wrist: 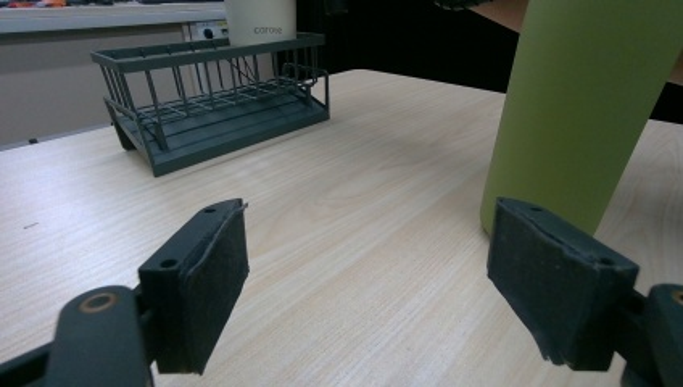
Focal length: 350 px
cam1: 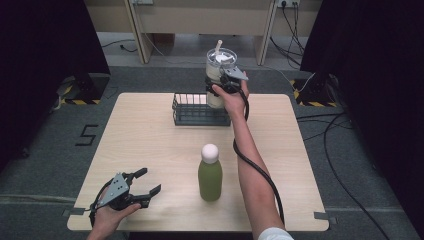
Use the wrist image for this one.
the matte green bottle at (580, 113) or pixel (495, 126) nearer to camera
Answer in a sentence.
I'd say the matte green bottle at (580, 113).
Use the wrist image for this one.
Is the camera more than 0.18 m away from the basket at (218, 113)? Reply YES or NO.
YES.
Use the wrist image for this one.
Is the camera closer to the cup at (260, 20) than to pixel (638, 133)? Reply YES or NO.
NO.
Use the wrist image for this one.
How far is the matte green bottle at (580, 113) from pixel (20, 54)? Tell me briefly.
1.649 m or so.
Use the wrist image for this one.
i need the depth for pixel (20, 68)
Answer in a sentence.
That's 1.207 m.
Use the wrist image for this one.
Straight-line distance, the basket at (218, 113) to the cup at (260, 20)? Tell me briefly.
~0.112 m
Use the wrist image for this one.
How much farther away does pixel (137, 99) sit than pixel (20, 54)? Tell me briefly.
Looks like 0.316 m.
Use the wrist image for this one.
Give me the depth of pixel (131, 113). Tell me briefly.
Somewhere near 0.307 m.
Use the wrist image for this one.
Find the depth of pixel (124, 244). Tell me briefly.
Looks like 0.243 m.
